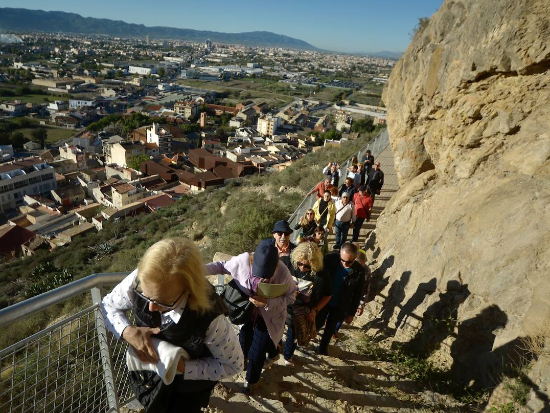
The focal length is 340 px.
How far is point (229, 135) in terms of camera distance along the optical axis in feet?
189

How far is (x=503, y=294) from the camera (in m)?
3.74

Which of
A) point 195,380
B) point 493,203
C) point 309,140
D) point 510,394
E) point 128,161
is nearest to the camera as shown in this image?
point 195,380

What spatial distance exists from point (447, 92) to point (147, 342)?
6608 mm

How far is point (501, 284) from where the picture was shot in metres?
3.81

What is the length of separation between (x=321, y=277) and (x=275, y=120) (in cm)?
5830

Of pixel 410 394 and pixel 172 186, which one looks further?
pixel 172 186

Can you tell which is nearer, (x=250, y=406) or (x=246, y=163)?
(x=250, y=406)

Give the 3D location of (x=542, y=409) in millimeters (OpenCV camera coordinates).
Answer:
(2187, 1661, 2705)

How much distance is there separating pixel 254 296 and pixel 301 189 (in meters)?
12.5

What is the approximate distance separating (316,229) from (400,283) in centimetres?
167

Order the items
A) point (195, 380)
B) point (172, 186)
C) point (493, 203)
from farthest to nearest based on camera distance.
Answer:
point (172, 186) → point (493, 203) → point (195, 380)

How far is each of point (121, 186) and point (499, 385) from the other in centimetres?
3169

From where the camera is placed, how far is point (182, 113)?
69.9 metres

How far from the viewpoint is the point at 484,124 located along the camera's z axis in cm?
566

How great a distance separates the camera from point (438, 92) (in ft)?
21.5

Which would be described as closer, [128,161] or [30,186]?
[30,186]

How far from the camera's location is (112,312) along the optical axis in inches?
74.5

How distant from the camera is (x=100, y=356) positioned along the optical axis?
2453mm

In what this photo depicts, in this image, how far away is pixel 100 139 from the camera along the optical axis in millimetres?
52700

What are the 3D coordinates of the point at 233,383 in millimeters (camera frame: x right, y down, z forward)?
(-382, 1659, 3265)

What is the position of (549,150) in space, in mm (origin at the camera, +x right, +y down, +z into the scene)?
(3613, -739, 4336)

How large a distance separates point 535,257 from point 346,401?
8.44ft
